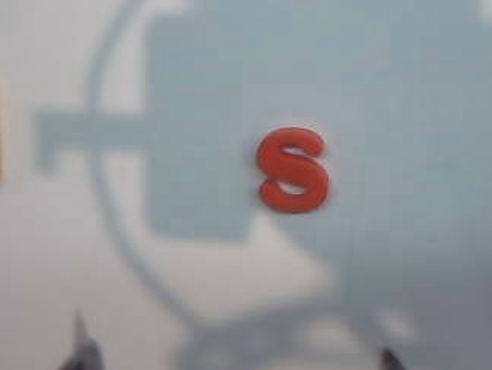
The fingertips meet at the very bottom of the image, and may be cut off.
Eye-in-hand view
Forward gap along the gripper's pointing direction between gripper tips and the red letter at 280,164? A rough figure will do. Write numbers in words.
nine centimetres
